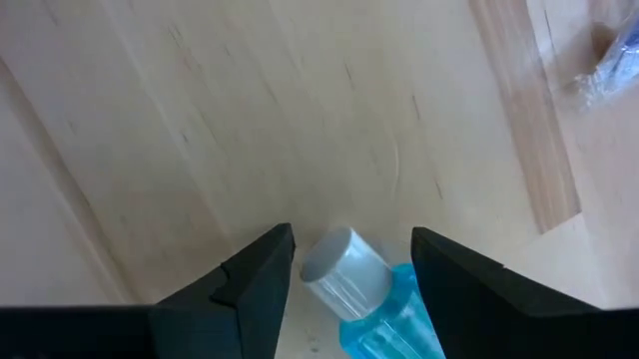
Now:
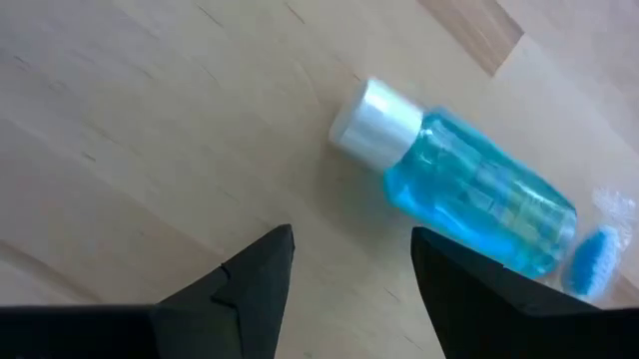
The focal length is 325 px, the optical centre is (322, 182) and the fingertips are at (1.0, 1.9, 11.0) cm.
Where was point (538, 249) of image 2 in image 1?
out of view
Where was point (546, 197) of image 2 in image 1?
out of view
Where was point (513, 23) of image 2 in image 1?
[577, 198]
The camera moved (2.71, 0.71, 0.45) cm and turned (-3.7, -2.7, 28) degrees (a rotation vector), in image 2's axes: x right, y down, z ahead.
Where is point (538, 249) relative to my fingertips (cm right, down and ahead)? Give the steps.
Same point in image 1: out of view, so can't triangulate
Depth by eye ~ 10.2 cm
Right of the camera = (x - centre x) * depth / focal length = (538 - 322) * 10.2 / 325 = 6.8 cm
Down from the camera = (y - centre y) * depth / focal length = (249 - 182) * 10.2 / 325 = 2.1 cm
From the fingertips = (right, down, depth) - fingertips = (6.8, 2.1, 10.2) - (1.0, 1.9, 11.0) = (5.8, 0.2, -0.8) cm
Between the fingers? no
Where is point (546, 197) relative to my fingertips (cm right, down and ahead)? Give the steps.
Same point in image 1: out of view, so can't triangulate
Depth by eye ~ 10.3 cm
Right of the camera = (x - centre x) * depth / focal length = (546 - 322) * 10.3 / 325 = 7.1 cm
Down from the camera = (y - centre y) * depth / focal length = (197 - 182) * 10.3 / 325 = 0.5 cm
From the fingertips = (right, down, depth) - fingertips = (7.1, 0.5, 10.3) - (1.0, 1.9, 11.0) = (6.1, -1.4, -0.7) cm
Between the fingers? no
